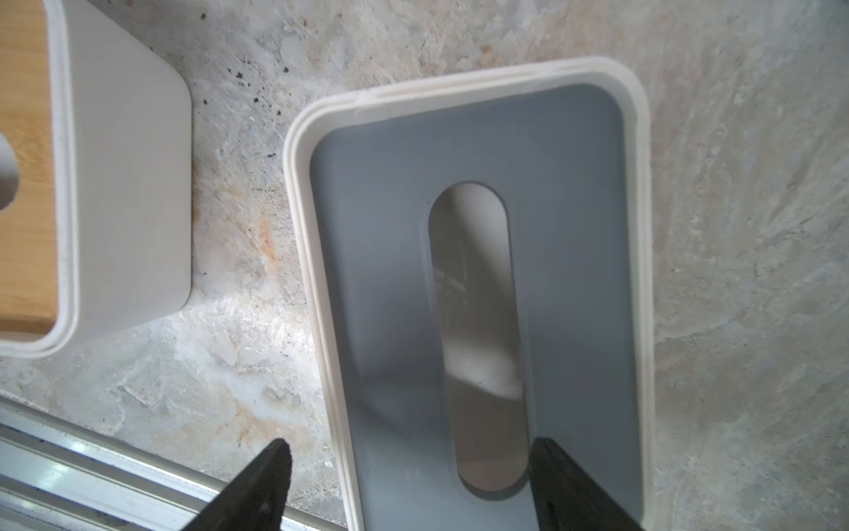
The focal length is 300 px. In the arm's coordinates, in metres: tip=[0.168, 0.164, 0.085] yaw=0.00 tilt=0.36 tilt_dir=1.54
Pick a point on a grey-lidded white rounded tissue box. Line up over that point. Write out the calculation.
Grey-lidded white rounded tissue box: pixel (376, 230)
Where the gripper would land: (412, 409)
Error right in the image ~ -0.014 m
Error up in the image ~ 0.066 m
Image right, in the arm's axes = (cos(yaw), sin(yaw)) = (cos(0.00), sin(0.00)) = (1.000, 0.000)
Image up, in the arm's axes = (-sin(yaw), cos(yaw)) = (0.000, 1.000)
Move = error right * image right + error up * image up = -0.014 * (1.000, 0.000) + 0.066 * (0.000, 1.000) = (-0.014, 0.066) m
Goal = tip + move = (0.168, 0.164) + (-0.014, 0.066) = (0.154, 0.230) m
Distance to move = sqrt((-0.014)**2 + 0.066**2) = 0.067 m
Lined up before moving (within 0.02 m)? 0.067 >= 0.02, so no
